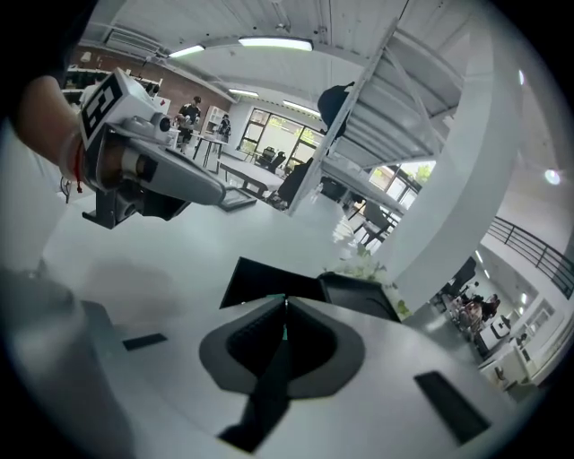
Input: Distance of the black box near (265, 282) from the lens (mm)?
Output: About 179 mm
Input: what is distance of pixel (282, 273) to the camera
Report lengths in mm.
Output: About 177 mm
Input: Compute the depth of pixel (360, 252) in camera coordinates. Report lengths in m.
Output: About 0.311 m
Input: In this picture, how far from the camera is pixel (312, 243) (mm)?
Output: About 412 mm
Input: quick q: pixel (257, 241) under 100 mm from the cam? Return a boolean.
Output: False
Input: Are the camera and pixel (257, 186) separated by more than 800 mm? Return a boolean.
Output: True
